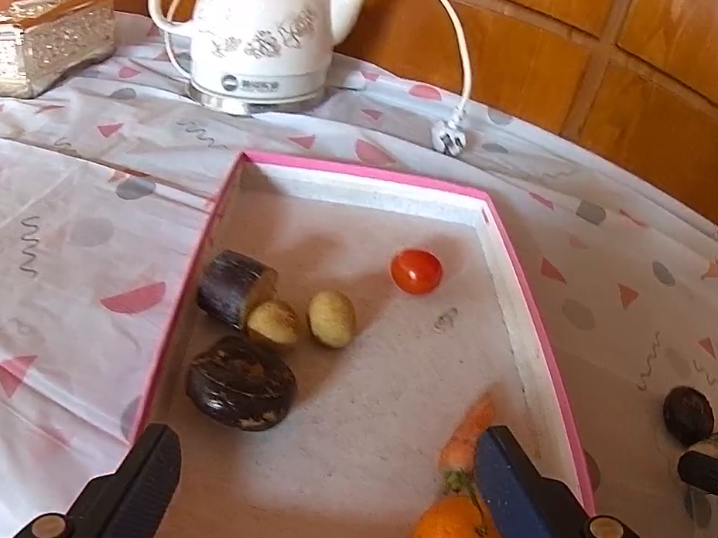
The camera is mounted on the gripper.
the tan fruit at [331, 316] broader than 2 inches
A) Yes B) No

B

What is the distance between the camera and the tan fruit at [331, 316]?
A) 9.3 inches B) 5.0 inches C) 17.2 inches

A

How far is the white ceramic kettle at [267, 23] from where the picture was taken?
A) 15.1 inches B) 8.0 inches

A

I need the width of the red tomato at [417, 270].
A) 2.1 inches B) 0.7 inches C) 0.4 inches D) 1.2 inches

D

distance from camera to the carrot at [456, 463]?
A) 4.1 inches B) 7.5 inches

B

